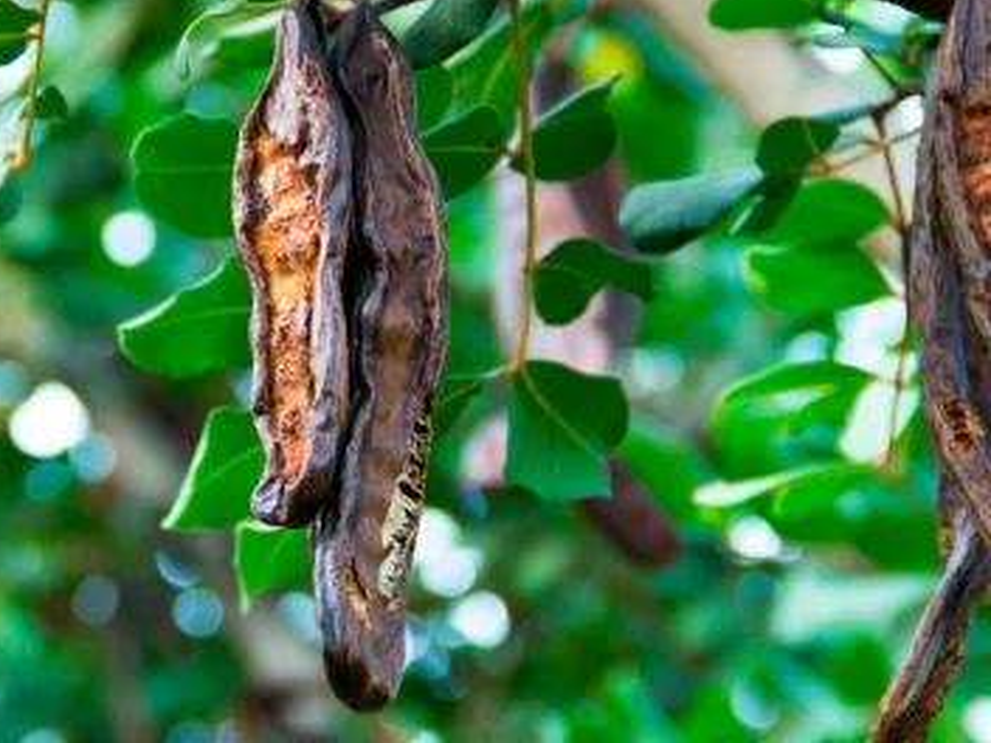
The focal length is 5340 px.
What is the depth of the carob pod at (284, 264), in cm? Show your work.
Edge pixels: (294, 2), (291, 528)
True size ~ 10.5 cm
Size in the image = sqrt((294 - 291)**2 + (528 - 2)**2) = 526 px
Depth = focal length * true size / size in the image = 5340 * 10.5 / 526 = 106.6 cm
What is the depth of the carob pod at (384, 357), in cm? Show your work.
Edge pixels: (384, 23), (362, 712)
True size ~ 13.7 cm
Size in the image = sqrt((384 - 362)**2 + (712 - 23)**2) = 689 px
Depth = focal length * true size / size in the image = 5340 * 13.7 / 689 = 106.2 cm
